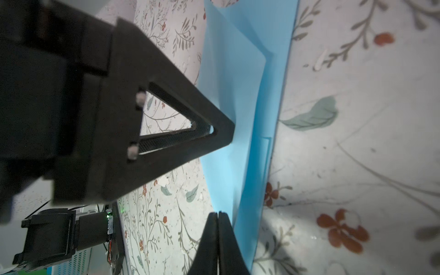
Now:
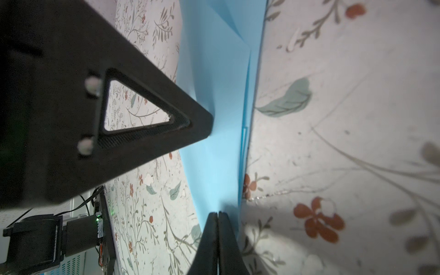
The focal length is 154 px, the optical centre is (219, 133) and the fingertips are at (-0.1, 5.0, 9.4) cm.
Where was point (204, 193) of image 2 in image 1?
[223, 198]
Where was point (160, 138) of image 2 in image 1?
[189, 145]
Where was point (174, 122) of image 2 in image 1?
[196, 129]
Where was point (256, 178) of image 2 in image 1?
[279, 187]
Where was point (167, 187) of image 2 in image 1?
[183, 189]
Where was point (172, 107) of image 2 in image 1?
[199, 116]
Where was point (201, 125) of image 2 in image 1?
[224, 134]
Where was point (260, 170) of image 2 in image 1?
[283, 180]
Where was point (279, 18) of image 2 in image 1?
[306, 39]
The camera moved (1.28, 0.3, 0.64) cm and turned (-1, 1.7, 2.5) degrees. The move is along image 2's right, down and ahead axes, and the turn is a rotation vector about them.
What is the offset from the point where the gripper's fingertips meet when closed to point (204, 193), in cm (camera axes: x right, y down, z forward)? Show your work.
Match in image 1: (223, 198)
Lens distortion: small
With the camera's turn undone = (223, 198) rotated by (1, -1.7, -2.5) degrees = (221, 195)
Disparity in x = 221 - 204 = 17 px
Pixels from centre = 221 - 219 = 2 px
Depth = (focal length * move right - pixels from centre * move ahead) / disparity = (154 * 1.28 - 2 * 0.64) / 17 = (197.12 - 1.28) / 17 = 195.84 / 17 = 11.5 cm
Right of the camera ≈ -1.1 cm
Down from the camera ≈ 4.2 cm
From the fingertips = (right, down, depth) - fingertips = (-1.1, 4.2, 11.5) - (-0.1, 5.0, 9.4) = (-1.0, -0.8, 2.1) cm
Would the fingertips close on that exact spot? no
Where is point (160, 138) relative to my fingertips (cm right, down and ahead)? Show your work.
Match in image 1: (189, 145)
Lens distortion: small
With the camera's turn undone = (189, 145) rotated by (1, -1.7, -2.5) degrees = (185, 144)
Disparity in x = 185 - 160 = 25 px
Pixels from centre = 185 - 219 = -34 px
Depth = (focal length * move right - pixels from centre * move ahead) / disparity = (154 * 1.28 - (-34) * 0.64) / 25 = (197.12 - (-21.76)) / 25 = 218.88 / 25 = 8.8 cm
Right of the camera = (x - centre x) * depth / focal length = (160 - 219) * 8.8 / 154 = -3.4 cm
Down from the camera = (y - centre y) * depth / focal length = (138 - 133) * 8.8 / 154 = 0.3 cm
From the fingertips = (right, down, depth) - fingertips = (-3.4, 0.3, 8.8) - (-0.1, 5.0, 9.4) = (-3.3, -4.7, -0.6) cm
Would the fingertips close on that exact spot? no
